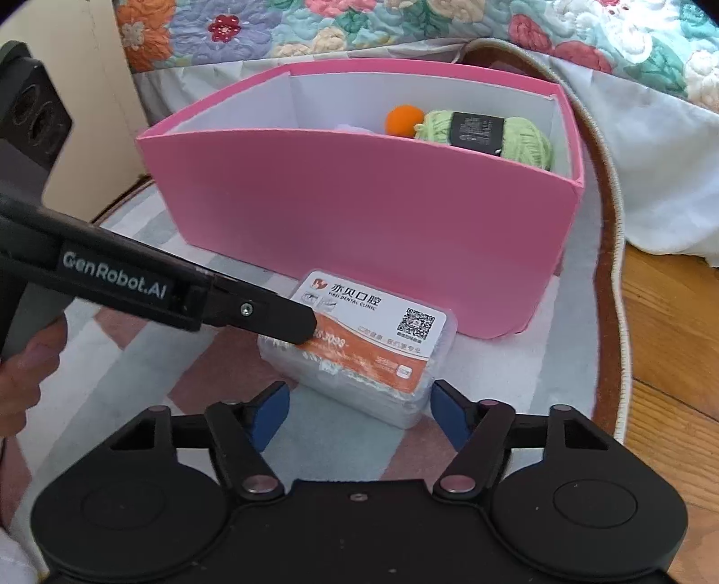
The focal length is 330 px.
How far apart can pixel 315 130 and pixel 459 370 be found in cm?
14.2

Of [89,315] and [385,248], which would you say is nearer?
[385,248]

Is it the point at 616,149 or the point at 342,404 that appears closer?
the point at 342,404

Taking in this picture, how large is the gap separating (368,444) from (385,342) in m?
0.059

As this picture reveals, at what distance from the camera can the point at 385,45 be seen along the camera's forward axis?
0.304m

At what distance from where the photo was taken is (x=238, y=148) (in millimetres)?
155

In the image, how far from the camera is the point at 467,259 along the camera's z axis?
145mm

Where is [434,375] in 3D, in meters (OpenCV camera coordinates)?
(0.030, 0.026, 0.129)

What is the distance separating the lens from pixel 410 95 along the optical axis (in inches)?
10.69

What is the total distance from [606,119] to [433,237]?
0.758 ft

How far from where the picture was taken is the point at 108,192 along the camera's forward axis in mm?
352

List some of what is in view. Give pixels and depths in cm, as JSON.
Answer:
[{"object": "pink storage box", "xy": [359, 215], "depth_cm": 15.6}, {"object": "checked rug", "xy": [134, 382], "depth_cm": 18.6}]

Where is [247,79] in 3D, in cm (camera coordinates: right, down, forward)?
(-10.9, -22.8, 25.8)

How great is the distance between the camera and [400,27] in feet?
0.896

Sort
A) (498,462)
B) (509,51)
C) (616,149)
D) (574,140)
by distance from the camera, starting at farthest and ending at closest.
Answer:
(509,51)
(616,149)
(574,140)
(498,462)

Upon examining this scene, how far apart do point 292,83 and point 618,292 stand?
1.253 ft

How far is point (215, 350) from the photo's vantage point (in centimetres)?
19.9

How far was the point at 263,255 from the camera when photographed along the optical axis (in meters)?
0.225
